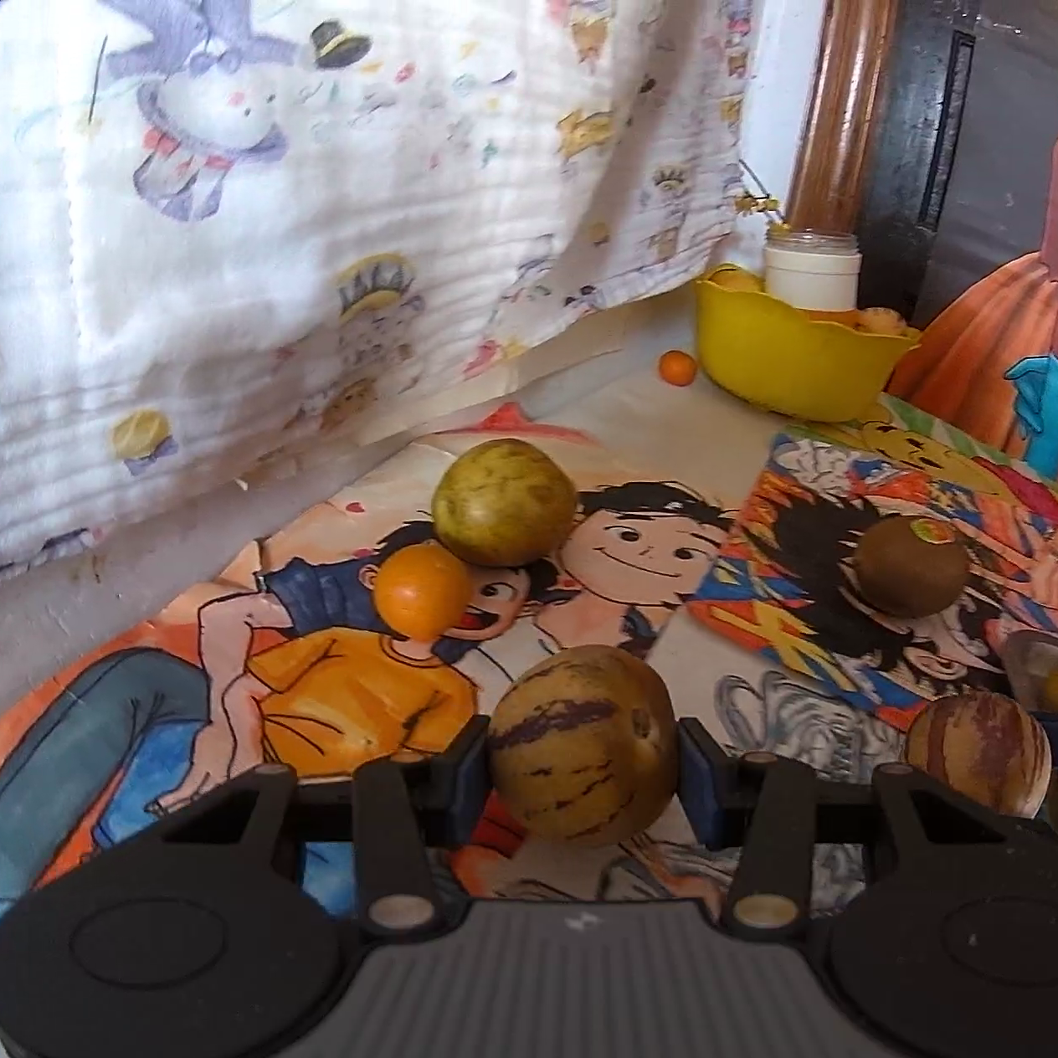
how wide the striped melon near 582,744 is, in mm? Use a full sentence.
From the image, the width of the striped melon near 582,744 is estimated at 40 mm.
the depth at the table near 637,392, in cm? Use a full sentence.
The camera sees the table near 637,392 at a depth of 48 cm.
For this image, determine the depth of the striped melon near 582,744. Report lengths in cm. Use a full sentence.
The range from the camera to the striped melon near 582,744 is 12 cm.
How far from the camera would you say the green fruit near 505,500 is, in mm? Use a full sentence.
The camera sees the green fruit near 505,500 at a depth of 232 mm.
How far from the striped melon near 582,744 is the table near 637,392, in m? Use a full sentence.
The 3D distance between the table near 637,392 and the striped melon near 582,744 comes to 0.40 m.
